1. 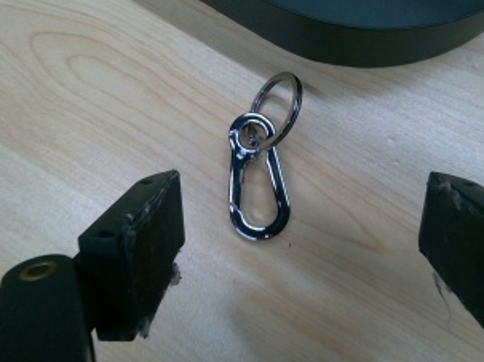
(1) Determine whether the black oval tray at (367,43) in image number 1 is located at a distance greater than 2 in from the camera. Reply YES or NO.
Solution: YES
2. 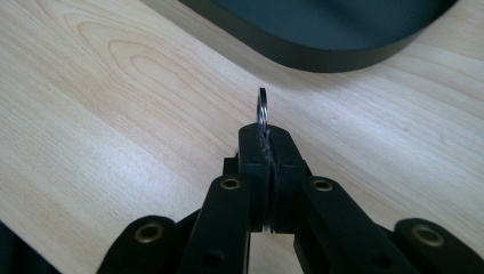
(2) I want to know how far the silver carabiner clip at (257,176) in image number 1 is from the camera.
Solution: 5.4 in
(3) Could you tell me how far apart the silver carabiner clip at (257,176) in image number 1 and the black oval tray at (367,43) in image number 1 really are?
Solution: 2.5 in
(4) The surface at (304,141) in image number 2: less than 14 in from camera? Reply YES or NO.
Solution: YES
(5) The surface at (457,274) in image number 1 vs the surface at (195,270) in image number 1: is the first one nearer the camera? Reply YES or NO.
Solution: YES
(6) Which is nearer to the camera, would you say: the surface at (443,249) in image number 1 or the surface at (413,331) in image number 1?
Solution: The surface at (443,249) in image number 1
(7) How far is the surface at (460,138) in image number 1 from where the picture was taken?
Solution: 4.9 in
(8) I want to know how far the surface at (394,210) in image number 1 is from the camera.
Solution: 5.0 in
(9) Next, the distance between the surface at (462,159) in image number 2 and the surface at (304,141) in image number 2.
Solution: 3.5 in
